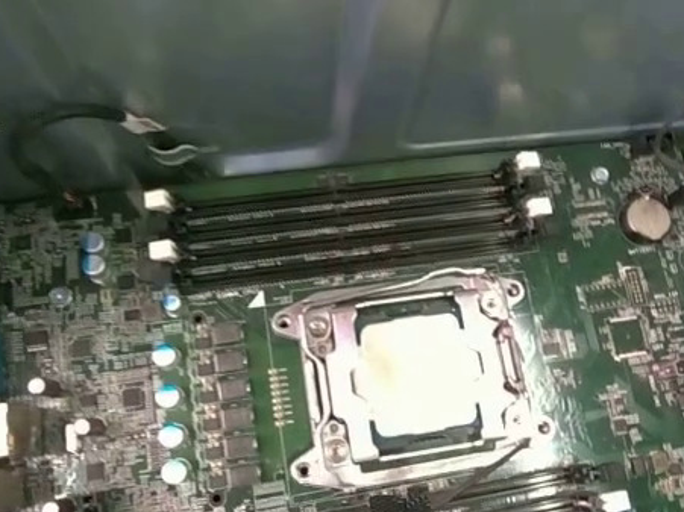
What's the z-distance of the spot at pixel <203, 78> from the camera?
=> About 192 mm.
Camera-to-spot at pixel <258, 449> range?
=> That's 219 mm.
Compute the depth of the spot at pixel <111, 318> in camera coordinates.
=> Depth: 229 mm.
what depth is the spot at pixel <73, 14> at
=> Around 158 mm.
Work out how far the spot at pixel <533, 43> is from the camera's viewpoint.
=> I'd say 194 mm.
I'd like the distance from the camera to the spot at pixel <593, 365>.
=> I'd say 239 mm.
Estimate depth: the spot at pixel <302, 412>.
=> Roughly 224 mm.
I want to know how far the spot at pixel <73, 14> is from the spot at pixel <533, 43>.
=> I'd say 135 mm.
